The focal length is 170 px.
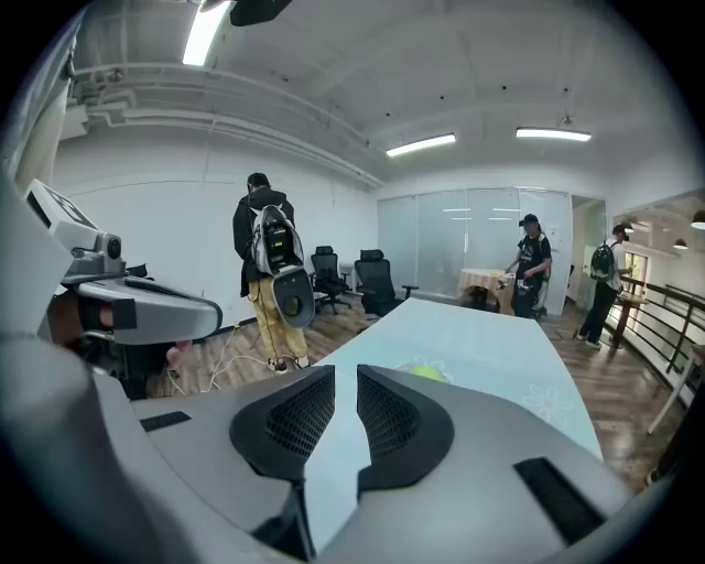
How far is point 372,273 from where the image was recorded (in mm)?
2159

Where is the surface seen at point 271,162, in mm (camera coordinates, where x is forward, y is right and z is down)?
(2183, -1316, -1970)

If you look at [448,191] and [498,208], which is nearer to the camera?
[498,208]

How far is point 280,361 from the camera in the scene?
1400 millimetres

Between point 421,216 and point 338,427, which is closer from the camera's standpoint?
point 338,427

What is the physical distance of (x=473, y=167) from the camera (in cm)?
253.7

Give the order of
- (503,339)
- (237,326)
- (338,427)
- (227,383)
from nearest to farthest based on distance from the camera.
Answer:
1. (338,427)
2. (503,339)
3. (227,383)
4. (237,326)

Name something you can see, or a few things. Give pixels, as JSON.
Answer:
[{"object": "vegetable", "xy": [426, 373]}]

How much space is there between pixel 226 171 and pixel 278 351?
8.078 ft

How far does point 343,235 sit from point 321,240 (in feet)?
1.96

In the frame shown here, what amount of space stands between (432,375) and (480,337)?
0.40 meters

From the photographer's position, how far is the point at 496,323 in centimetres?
67.4

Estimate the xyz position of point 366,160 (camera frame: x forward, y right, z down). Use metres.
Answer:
(3.356, 0.311, -2.893)

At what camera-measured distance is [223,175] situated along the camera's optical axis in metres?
1.70

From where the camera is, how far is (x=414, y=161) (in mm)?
3217

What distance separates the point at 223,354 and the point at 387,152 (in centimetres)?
387.8

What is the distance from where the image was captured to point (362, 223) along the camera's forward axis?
153.83 inches

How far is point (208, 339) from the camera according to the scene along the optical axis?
1.74 m
